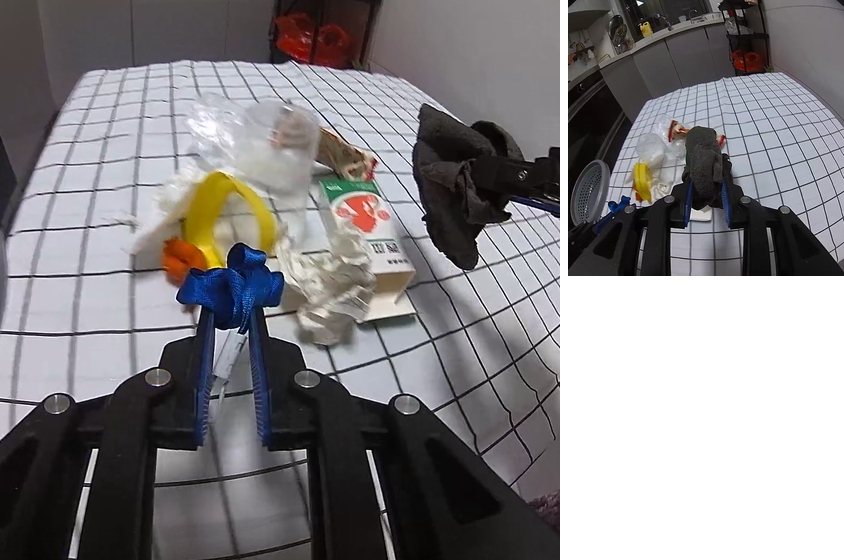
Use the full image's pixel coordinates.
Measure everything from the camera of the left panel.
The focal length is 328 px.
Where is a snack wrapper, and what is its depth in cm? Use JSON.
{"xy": [346, 153], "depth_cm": 28.0}
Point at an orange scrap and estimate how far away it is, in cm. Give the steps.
Position in the image: (181, 258)
Endpoints: (163, 270), (196, 247)
Span in the image = √((196 - 163)² + (270 - 247)²) = 40 px
Actual span ≈ 2.6 cm
Depth = focal length × actual span / span in the image = 328 × 2.6 / 40 = 21.3 cm
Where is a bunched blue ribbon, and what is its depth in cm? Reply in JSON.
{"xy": [232, 284], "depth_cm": 11.8}
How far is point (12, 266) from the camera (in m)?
0.209
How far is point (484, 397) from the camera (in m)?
0.156
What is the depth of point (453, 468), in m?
0.043
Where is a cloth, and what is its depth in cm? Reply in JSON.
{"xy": [453, 186], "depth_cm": 15.2}
